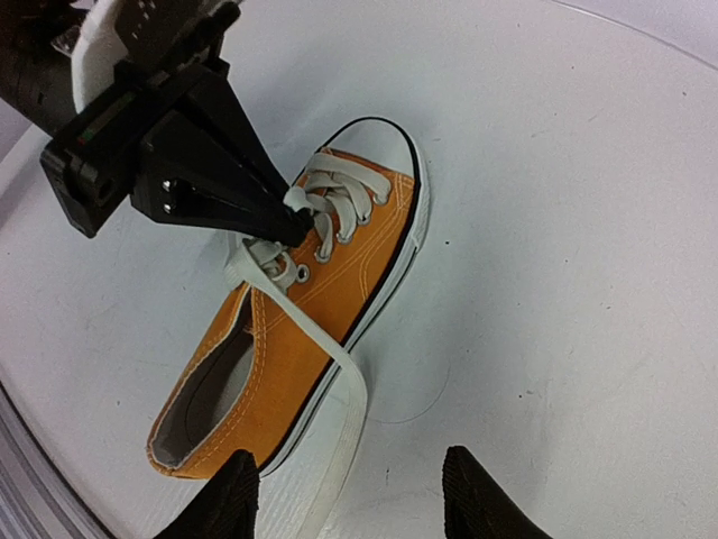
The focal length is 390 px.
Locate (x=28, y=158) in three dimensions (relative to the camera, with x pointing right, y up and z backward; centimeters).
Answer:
(-45.8, 15.8, -40.1)

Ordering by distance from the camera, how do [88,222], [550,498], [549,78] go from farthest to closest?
[549,78]
[550,498]
[88,222]

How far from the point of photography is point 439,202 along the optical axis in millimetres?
260

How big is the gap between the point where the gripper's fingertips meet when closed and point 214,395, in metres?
0.107

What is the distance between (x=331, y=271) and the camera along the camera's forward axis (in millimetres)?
200

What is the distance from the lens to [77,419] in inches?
8.88

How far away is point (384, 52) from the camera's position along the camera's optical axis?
1.159 feet

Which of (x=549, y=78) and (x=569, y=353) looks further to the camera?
(x=549, y=78)

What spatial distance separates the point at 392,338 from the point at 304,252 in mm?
75

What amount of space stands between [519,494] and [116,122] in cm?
25.5

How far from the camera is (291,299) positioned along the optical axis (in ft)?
0.607

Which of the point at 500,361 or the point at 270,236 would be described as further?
the point at 500,361

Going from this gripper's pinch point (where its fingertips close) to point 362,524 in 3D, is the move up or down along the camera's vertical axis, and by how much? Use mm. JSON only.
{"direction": "down", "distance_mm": 86}

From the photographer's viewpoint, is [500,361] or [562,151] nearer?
[500,361]

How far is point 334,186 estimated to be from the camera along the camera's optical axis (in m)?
0.212

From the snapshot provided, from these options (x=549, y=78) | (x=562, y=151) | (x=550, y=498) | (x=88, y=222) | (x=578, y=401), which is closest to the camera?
(x=88, y=222)

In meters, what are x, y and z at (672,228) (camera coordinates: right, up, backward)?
(0.244, 0.032, -0.222)

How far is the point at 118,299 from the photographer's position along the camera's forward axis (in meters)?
0.266

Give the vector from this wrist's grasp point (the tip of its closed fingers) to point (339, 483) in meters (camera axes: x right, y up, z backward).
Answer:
(-0.009, -0.066, -0.097)

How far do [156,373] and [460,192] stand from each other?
245 mm

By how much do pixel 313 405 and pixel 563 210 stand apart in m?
0.210

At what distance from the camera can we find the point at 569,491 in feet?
0.546

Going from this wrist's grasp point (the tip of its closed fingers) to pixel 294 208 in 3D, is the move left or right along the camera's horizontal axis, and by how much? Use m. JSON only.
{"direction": "left", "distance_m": 0.026}

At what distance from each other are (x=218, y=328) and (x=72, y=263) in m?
0.225

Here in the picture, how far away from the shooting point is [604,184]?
0.248 m

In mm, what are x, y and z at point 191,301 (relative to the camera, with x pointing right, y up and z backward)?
(-112, -22, -254)

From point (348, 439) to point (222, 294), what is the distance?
0.127m
